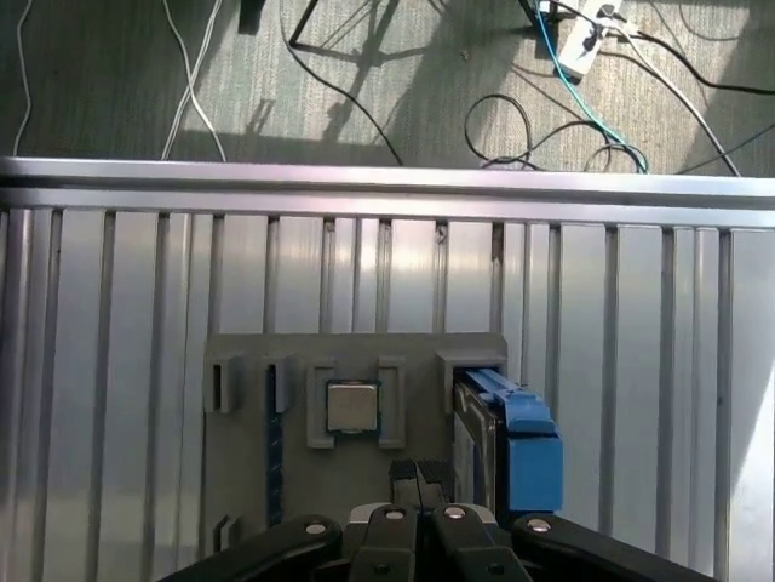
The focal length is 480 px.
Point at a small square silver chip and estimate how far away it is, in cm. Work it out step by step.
Position in the image: (354, 403)
Opposite edges: (327, 407), (377, 407)
Apparent span = 377 - 327 = 50 px
Physical span ~ 3.3 cm
Depth = focal length * physical span / apparent span = 480 * 3.3 / 50 = 31.7 cm
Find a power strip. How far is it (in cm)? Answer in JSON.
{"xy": [577, 57], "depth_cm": 116.3}
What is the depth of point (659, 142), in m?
1.184
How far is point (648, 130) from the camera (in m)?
1.185
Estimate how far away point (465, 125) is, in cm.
118.9
